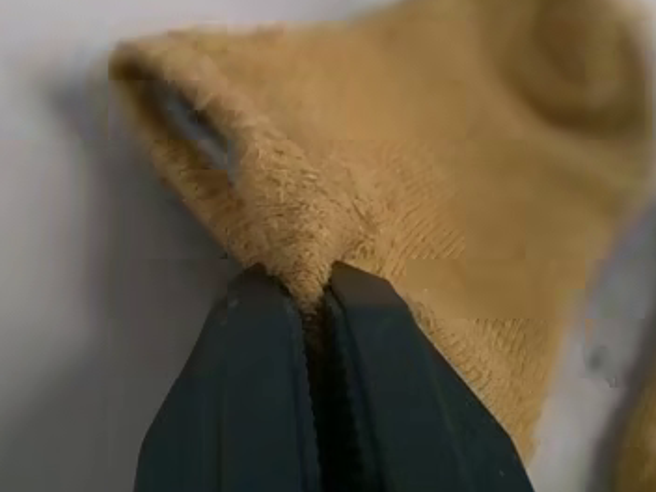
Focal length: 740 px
### what is distance of pixel (494, 211) to the camera
15.6 cm

### Say the depth of pixel (368, 110).
15.0 cm

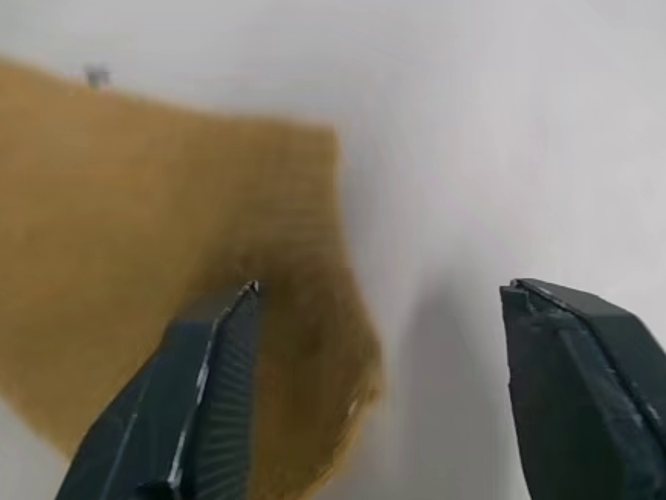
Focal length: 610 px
### what is distance of pixel (211, 410) to the camera
6.8 cm

### Say the depth of pixel (355, 424).
10.3 cm

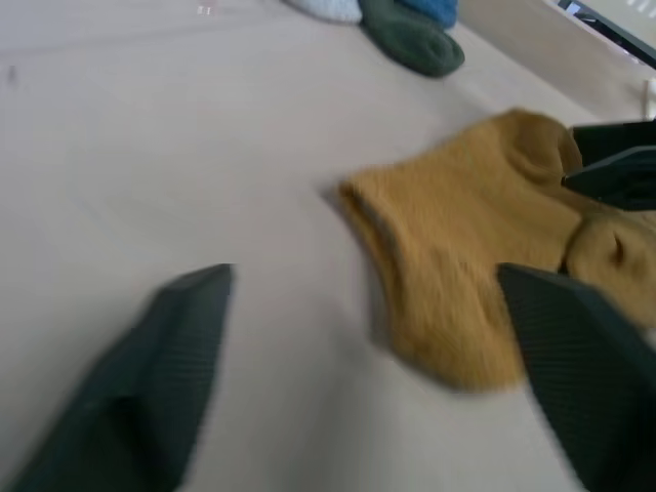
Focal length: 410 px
### what is distance of pixel (240, 26) to the camera
21.5 cm

### Say the depth of pixel (442, 356).
12.3 cm

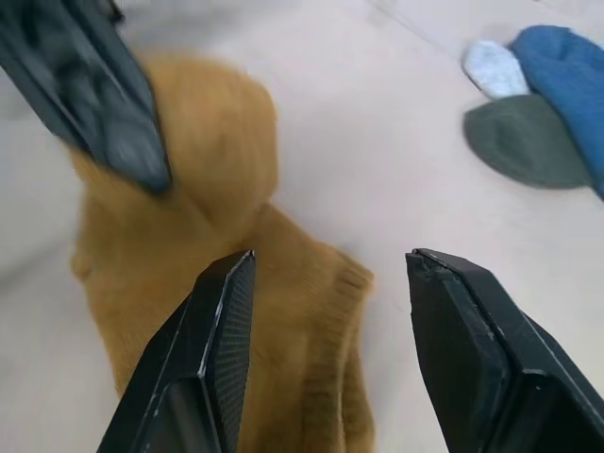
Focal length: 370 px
### what is distance of pixel (589, 137) to the camera
24.7 cm

### Say the depth of pixel (82, 73).
9.0 cm

